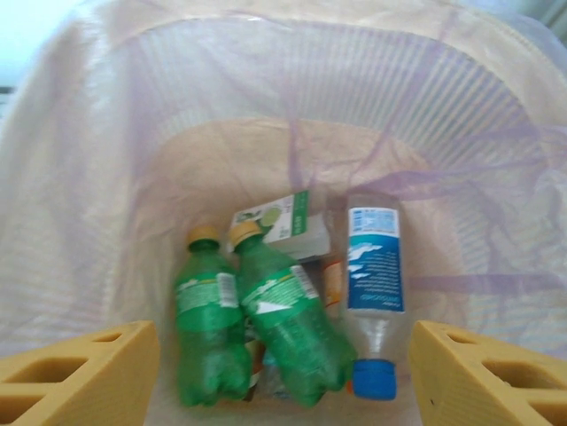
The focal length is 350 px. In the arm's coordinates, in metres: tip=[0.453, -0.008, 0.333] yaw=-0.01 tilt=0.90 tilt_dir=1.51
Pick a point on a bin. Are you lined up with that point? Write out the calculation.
Bin: pixel (106, 177)
Where the gripper would land if lowered straight down: (266, 360)
Error right in the picture ≈ -0.095 m
Error up in the picture ≈ 0.089 m
Picture right, in the arm's axes = (cos(yaw), sin(yaw)) = (cos(-0.01), sin(-0.01)) = (1.000, -0.010)
Picture up, in the arm's axes = (-sin(yaw), cos(yaw)) = (0.010, 1.000)
Move = error right × picture right + error up × picture up = -0.095 × (1.000, -0.010) + 0.089 × (0.010, 1.000) = (-0.094, 0.090) m
New position = tip + move = (0.453, -0.008) + (-0.094, 0.090) = (0.359, 0.082) m
Length of the move = √((-0.094)² + 0.090²) = 0.130 m
Lined up (within 0.02 m)? 0.130 ≥ 0.02, so no
